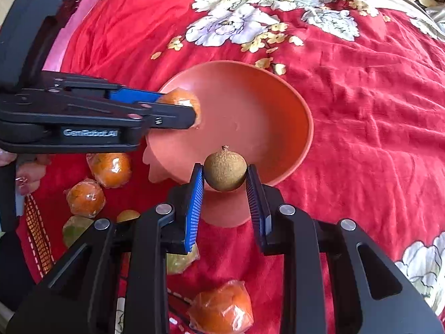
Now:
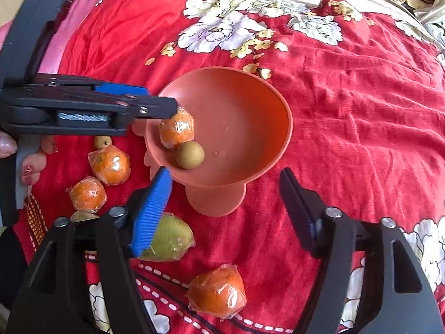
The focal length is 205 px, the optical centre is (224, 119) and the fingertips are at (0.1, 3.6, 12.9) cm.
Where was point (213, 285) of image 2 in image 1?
[218, 306]
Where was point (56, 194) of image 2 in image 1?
[54, 196]
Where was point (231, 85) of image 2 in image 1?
[243, 80]
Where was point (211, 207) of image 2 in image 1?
[219, 217]
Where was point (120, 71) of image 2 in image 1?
[124, 65]
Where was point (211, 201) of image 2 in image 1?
[219, 210]
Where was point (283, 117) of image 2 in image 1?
[301, 117]
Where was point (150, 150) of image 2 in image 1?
[152, 149]
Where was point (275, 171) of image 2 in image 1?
[291, 178]
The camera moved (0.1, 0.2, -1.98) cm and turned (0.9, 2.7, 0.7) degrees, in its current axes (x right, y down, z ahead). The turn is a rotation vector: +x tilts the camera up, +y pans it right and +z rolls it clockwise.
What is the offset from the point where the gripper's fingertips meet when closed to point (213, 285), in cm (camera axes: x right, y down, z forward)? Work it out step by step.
In image 1: (218, 306)
Lens distortion: too large to triangulate
Estimated depth ~ 9.9 cm
Right of the camera ~ -0.7 cm
Down from the camera ~ 10.5 cm
From the fingertips = (right, down, depth) - fingertips = (-0.7, 10.5, 9.9) - (0.1, 3.6, 12.9) = (-0.8, 6.9, -3.0) cm
Between the fingers? no
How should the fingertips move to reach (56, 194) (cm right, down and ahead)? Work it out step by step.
In image 1: (54, 196)
Lens distortion: too large to triangulate
Estimated depth ~ 16.9 cm
Right of the camera ~ -19.9 cm
Down from the camera ~ 8.8 cm
From the fingertips = (right, down, depth) - fingertips = (-19.9, 8.8, 16.9) - (0.1, 3.6, 12.9) = (-20.0, 5.2, 4.0) cm
Between the fingers? no
